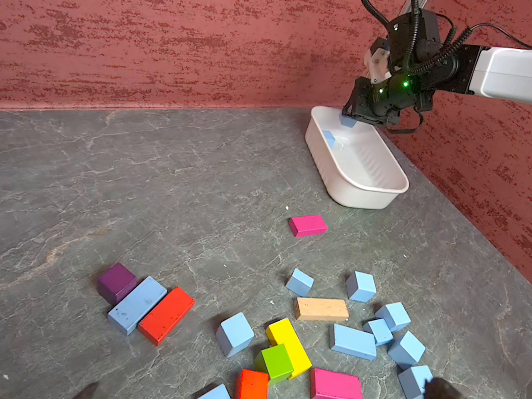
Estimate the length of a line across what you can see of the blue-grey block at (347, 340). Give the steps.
Real span ≈ 6.6 cm
Opposite edges: (329, 335), (376, 348)
Span in the image = √((376 - 329)² + (348 - 335)²) = 49 px
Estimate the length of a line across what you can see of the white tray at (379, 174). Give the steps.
Real span ≈ 25.8 cm
Opposite edges: (318, 106), (382, 208)
Span in the image = √((382 - 318)² + (208 - 106)²) = 120 px
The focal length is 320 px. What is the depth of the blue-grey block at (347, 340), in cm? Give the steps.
Depth = focal length × real span / span in the image = 320 × 6.6 / 49 = 43.1 cm
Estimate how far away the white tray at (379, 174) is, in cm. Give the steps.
Depth = focal length × real span / span in the image = 320 × 25.8 / 120 = 68.8 cm
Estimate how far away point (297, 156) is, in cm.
68.0
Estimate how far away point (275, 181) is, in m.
0.602
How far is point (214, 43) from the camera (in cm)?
60.9
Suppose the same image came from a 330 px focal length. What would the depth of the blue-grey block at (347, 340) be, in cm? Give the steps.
Depth = focal length × real span / span in the image = 330 × 6.6 / 49 = 44.4 cm
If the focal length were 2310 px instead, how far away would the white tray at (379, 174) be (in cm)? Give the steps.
Depth = focal length × real span / span in the image = 2310 × 25.8 / 120 = 496.6 cm
